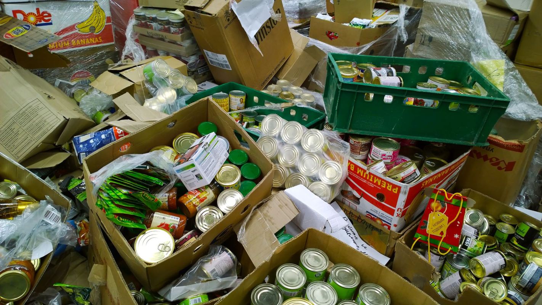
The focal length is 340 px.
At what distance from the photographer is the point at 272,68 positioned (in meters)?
2.68

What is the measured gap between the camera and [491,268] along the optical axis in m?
1.55

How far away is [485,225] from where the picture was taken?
1.77 m

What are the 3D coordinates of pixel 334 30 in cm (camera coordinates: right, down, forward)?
(55, -107, 297)

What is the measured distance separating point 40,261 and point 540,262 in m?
2.18

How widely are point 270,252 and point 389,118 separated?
2.95 feet

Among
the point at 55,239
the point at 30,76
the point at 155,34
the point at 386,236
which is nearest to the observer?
the point at 55,239

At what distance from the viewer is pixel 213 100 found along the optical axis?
190 cm

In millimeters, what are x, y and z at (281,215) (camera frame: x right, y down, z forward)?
(47, 284, 1521)

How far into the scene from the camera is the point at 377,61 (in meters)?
2.06

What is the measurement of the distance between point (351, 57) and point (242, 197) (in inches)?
44.2

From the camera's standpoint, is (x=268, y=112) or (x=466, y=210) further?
(x=268, y=112)

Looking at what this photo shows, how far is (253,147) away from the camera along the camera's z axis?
5.46ft

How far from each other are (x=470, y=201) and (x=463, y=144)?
35cm

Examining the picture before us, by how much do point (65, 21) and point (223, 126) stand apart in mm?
1718

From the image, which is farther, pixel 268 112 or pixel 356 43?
pixel 356 43

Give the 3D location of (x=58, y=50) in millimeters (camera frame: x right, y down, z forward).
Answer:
(-1597, -762, 2549)

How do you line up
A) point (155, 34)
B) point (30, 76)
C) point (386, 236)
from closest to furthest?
point (386, 236) < point (30, 76) < point (155, 34)

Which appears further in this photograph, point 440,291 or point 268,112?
point 268,112

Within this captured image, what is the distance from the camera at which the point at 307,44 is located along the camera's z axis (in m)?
2.86

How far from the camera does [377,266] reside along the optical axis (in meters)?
1.16

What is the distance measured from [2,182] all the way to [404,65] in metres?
2.22

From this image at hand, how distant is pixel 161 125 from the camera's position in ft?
5.57
